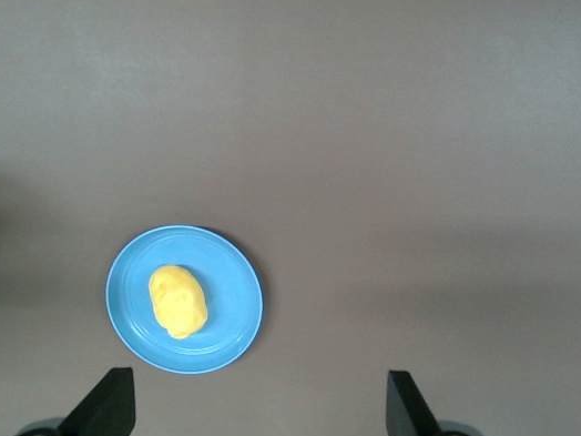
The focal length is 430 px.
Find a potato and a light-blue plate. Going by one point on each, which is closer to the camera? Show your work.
Potato: pixel (177, 301), depth ≈ 50.6 cm
Light-blue plate: pixel (233, 334), depth ≈ 55.8 cm
Comparison: 50.6 < 55.8
Closer to the camera: potato
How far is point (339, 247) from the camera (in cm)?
53.7
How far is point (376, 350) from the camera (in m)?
0.563
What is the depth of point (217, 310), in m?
0.553
